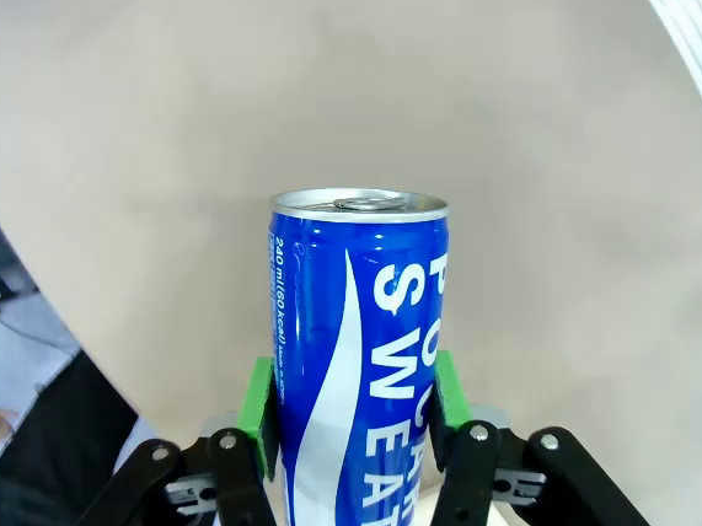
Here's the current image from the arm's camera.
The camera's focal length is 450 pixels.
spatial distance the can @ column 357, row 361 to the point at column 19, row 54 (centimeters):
42.4
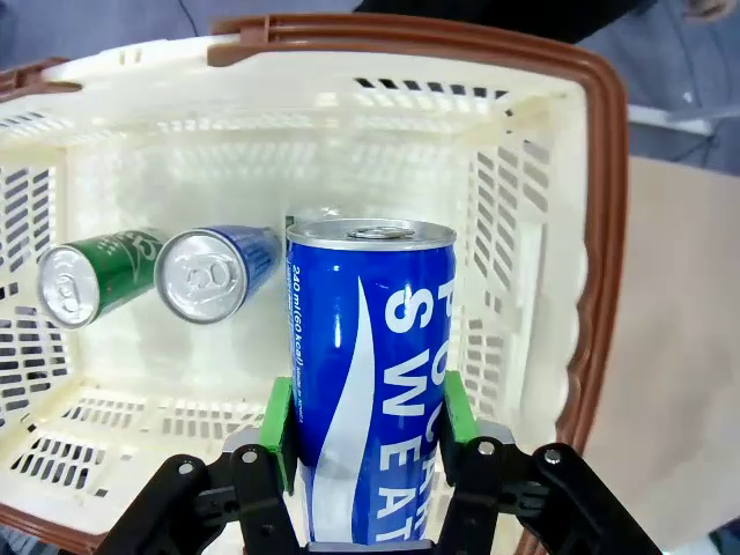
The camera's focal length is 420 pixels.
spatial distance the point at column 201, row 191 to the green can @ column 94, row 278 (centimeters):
14.0
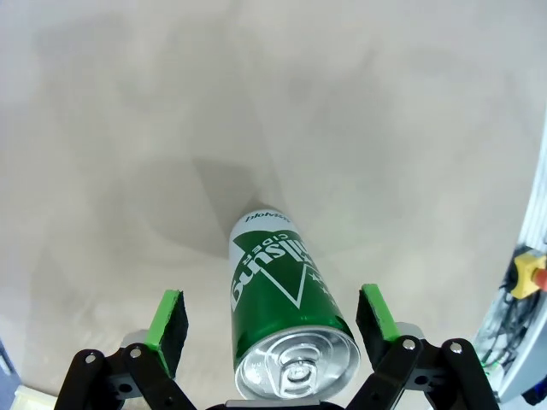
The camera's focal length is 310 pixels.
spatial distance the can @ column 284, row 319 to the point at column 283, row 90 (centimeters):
14.9
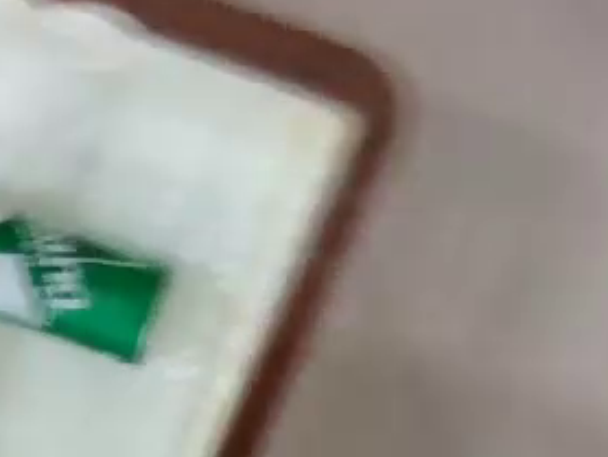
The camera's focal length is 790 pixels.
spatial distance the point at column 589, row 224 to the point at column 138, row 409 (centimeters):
26.2
